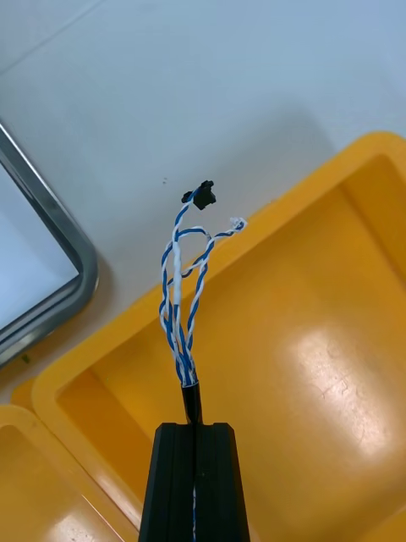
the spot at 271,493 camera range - 309 mm
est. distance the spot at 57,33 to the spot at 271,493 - 435 mm
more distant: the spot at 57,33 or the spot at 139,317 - The spot at 57,33
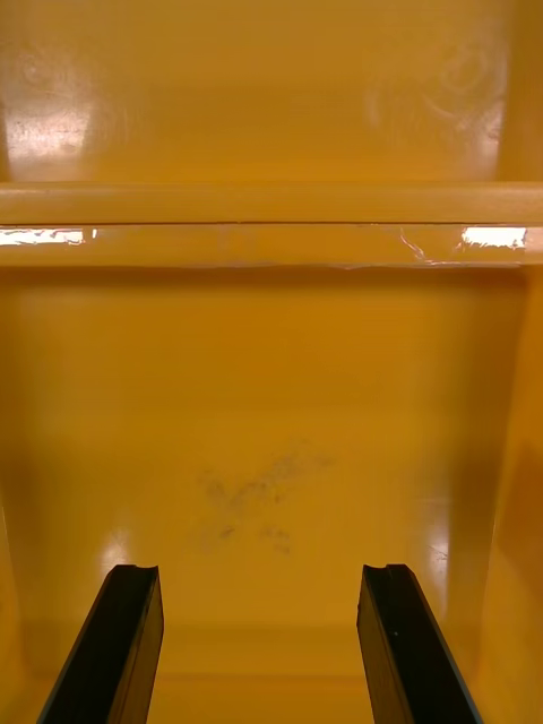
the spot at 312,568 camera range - 277 mm
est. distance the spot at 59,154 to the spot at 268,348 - 145 mm
